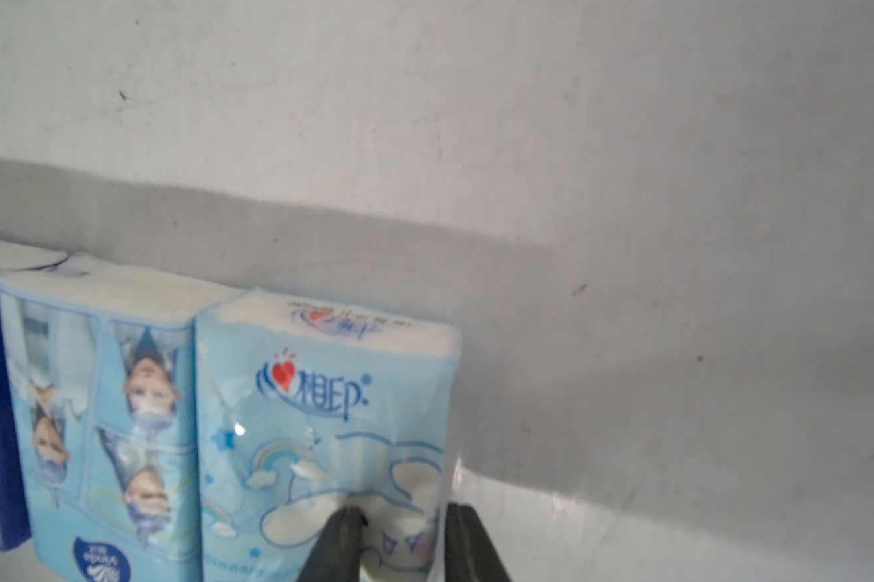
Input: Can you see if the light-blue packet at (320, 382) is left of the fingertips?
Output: Yes
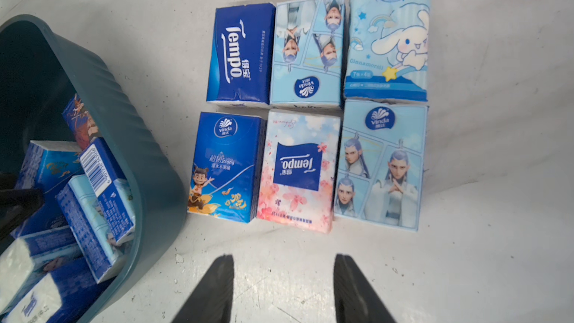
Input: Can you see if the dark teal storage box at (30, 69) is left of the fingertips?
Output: Yes
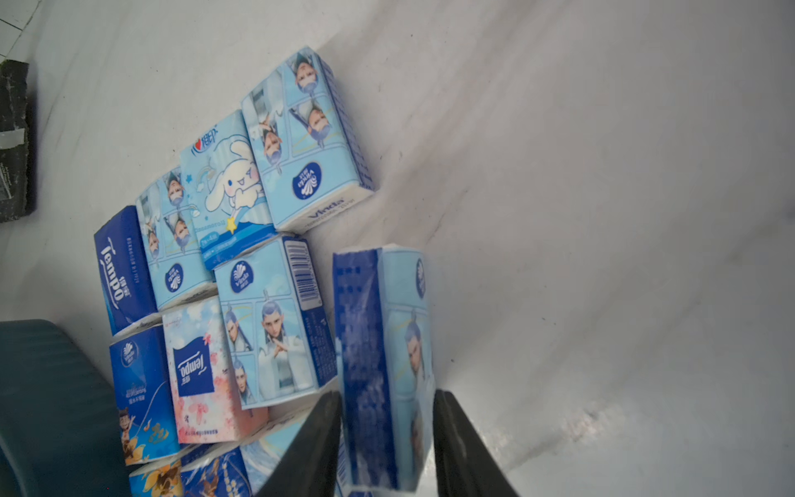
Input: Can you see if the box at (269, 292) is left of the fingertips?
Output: Yes
